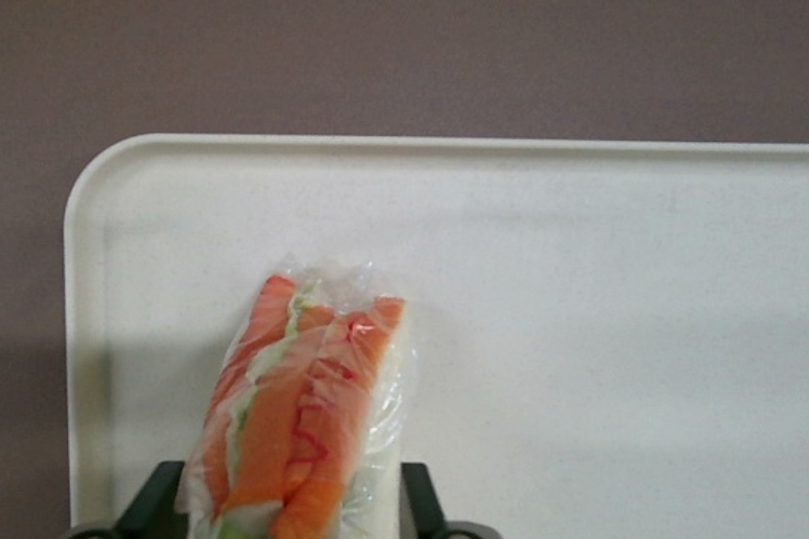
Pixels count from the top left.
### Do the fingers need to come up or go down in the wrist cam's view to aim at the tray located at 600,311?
Up.

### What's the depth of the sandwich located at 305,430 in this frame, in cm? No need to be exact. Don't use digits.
Fourteen centimetres.

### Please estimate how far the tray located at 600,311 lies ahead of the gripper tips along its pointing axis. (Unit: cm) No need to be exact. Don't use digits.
Seven centimetres.

